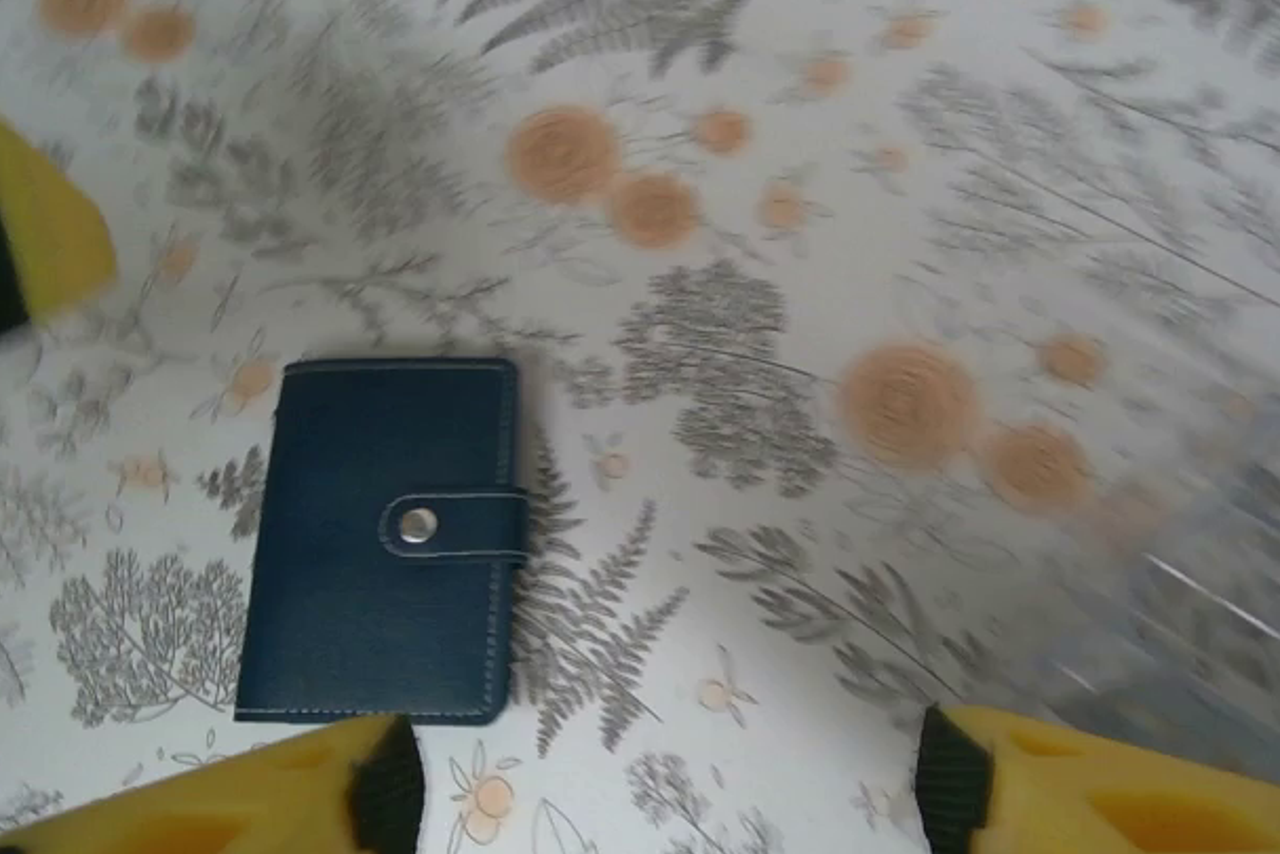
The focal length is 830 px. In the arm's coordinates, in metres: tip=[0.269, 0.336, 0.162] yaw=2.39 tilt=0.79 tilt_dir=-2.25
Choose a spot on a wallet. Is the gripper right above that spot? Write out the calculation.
Wallet: pixel (391, 534)
Spot straight below the gripper: (709, 741)
Offset right in the image ~ -0.085 m
Offset up in the image ~ 0.055 m
Image right, in the arm's axes = (cos(yaw), sin(yaw)) = (cos(2.39), sin(2.39)) = (-0.731, 0.683)
Image up, in the arm's axes = (-sin(yaw), cos(yaw)) = (-0.683, -0.731)
Move = offset right * image right + offset up * image up = -0.085 * (-0.731, 0.683) + 0.055 * (-0.683, -0.731) = (0.025, -0.098) m
Goal = tip + move = (0.269, 0.336) + (0.025, -0.098) = (0.294, 0.238) m
Distance to move = sqrt(0.025**2 + (-0.098)**2) = 0.101 m
Lined up (within 0.02 m)? 0.101 >= 0.02, so no
